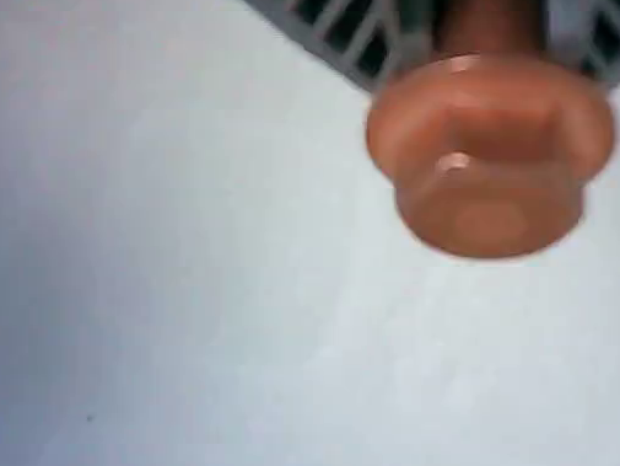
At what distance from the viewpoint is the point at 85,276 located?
247 mm

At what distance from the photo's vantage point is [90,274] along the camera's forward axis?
0.25 meters

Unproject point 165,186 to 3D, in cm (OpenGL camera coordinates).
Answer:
(-6.4, 2.1, -25.0)

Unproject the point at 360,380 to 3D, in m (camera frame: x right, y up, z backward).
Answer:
(0.021, -0.062, -0.238)

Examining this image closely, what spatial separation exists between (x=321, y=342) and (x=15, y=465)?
0.451 ft

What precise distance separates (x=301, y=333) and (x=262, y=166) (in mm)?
75

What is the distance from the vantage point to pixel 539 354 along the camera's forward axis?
0.771 feet

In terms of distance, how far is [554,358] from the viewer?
23.5cm

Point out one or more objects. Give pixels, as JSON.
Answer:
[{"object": "copper bolt", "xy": [490, 154]}]

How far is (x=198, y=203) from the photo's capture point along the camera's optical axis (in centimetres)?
24.8

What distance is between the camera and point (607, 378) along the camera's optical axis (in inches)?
9.16

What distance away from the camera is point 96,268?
9.74 inches

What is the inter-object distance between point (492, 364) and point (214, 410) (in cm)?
11.9

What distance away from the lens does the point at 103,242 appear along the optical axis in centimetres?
24.8

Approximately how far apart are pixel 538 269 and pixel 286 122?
0.418 ft
